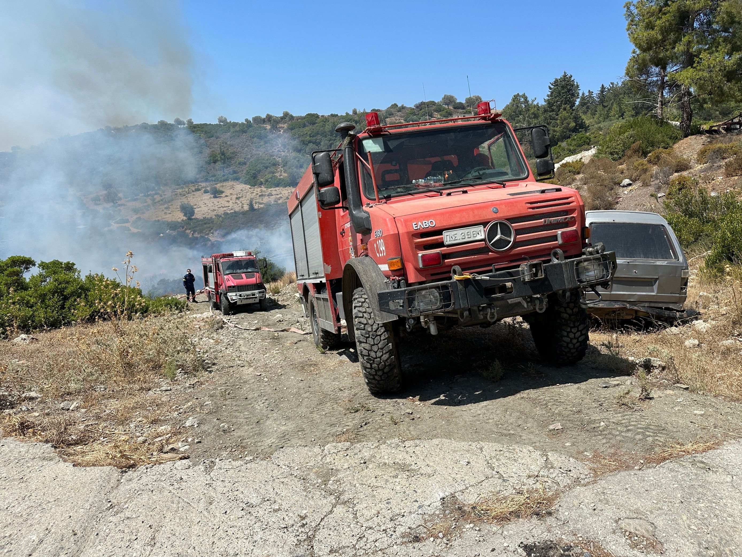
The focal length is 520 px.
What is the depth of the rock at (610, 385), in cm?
505.9
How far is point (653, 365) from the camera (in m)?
5.508
